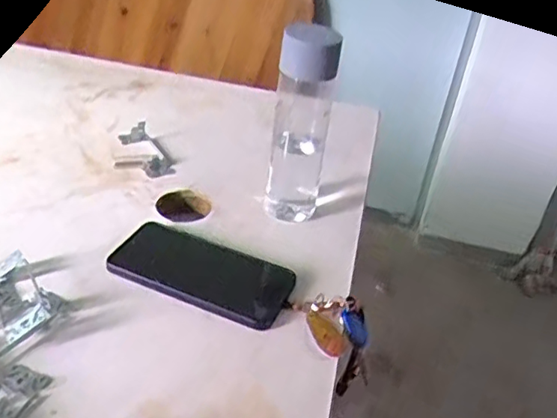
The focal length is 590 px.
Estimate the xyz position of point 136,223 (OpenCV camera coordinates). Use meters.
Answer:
(-0.143, 0.015, 0.595)

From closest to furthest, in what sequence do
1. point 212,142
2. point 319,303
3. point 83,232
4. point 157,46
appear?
point 319,303 → point 83,232 → point 212,142 → point 157,46

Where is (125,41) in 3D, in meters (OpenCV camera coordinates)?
(-0.410, -0.448, 1.582)

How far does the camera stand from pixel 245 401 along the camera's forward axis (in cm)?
44.1

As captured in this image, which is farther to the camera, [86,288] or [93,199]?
[93,199]

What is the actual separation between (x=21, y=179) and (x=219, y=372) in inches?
13.22

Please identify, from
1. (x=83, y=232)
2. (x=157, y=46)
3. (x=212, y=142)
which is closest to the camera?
(x=83, y=232)

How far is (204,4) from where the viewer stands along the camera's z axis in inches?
59.45

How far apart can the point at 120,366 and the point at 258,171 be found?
1.026ft

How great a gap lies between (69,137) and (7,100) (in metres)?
0.129

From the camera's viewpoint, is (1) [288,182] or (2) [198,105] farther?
(2) [198,105]

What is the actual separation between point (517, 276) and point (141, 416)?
4.499 feet

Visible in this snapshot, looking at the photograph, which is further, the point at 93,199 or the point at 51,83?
the point at 51,83

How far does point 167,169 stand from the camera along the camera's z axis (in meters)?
0.691

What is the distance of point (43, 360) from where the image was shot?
0.457m

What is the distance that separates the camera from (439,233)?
1654 mm

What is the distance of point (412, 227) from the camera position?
5.747 ft

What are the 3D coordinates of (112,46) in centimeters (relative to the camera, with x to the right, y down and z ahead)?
(-44.6, -43.6, 158.7)

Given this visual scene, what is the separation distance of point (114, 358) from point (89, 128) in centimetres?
38.1

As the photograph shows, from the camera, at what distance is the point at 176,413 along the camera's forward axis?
1.393 feet

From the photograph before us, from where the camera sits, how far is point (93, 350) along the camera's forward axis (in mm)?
464

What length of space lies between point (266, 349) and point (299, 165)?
210 mm

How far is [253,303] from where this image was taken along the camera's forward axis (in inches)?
21.14
